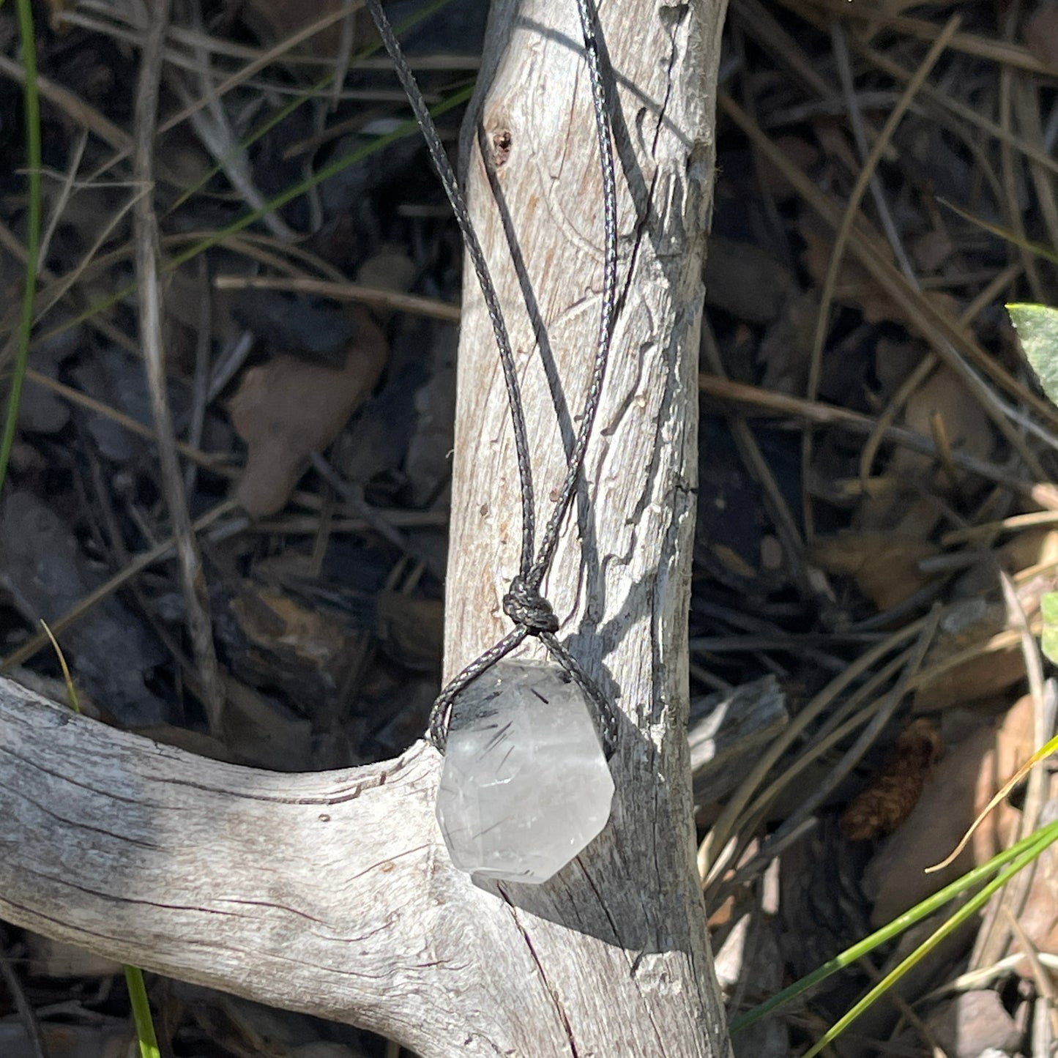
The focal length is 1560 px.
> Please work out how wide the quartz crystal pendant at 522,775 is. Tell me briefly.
Looks like 19 mm.
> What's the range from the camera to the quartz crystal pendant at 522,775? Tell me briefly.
Roughly 171 mm.
